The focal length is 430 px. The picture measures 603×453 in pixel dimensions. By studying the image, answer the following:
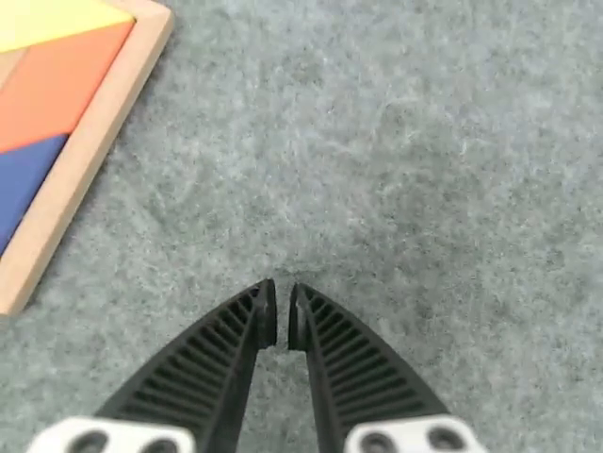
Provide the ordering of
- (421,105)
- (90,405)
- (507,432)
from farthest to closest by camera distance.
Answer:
(421,105) > (507,432) > (90,405)

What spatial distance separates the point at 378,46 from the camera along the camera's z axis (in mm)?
186

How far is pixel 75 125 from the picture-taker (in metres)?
0.143

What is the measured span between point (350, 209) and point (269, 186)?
33mm

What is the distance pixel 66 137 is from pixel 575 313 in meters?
0.202

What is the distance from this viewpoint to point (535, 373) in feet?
0.538

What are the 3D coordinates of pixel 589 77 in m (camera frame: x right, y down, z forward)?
(0.140, -0.069, 0.205)

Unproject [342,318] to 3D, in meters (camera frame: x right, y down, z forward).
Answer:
(0.012, 0.026, 0.113)

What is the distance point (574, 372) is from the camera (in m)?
0.167

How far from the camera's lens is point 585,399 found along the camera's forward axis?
0.165m

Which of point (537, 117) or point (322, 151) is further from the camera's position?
point (537, 117)

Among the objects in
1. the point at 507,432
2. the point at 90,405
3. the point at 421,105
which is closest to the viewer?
the point at 90,405

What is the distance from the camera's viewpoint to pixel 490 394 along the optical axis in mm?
159

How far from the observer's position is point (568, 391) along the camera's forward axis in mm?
164

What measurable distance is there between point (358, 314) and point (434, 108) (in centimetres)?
9.4

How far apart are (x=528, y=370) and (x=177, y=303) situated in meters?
0.133

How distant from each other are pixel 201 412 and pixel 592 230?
18.0 centimetres

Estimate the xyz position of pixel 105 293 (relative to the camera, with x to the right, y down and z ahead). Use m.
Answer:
(-0.063, 0.024, 0.142)

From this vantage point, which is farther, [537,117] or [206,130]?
[537,117]

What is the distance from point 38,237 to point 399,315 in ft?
0.410

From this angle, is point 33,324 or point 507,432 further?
point 507,432

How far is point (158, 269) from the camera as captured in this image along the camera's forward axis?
14.7 centimetres

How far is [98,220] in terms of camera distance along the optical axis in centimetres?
14.7
